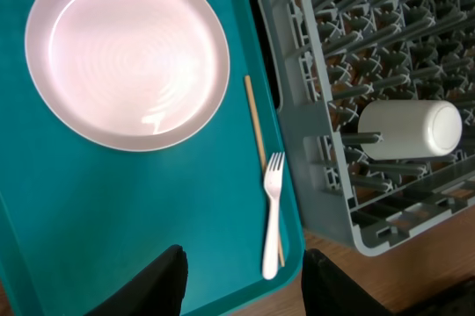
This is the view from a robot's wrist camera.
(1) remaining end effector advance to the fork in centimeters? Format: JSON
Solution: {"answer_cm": 21.3}
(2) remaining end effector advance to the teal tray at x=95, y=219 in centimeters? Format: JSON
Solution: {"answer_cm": 16.3}
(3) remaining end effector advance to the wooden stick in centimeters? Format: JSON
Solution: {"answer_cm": 25.0}
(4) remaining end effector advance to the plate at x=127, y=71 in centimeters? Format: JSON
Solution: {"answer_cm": 22.9}
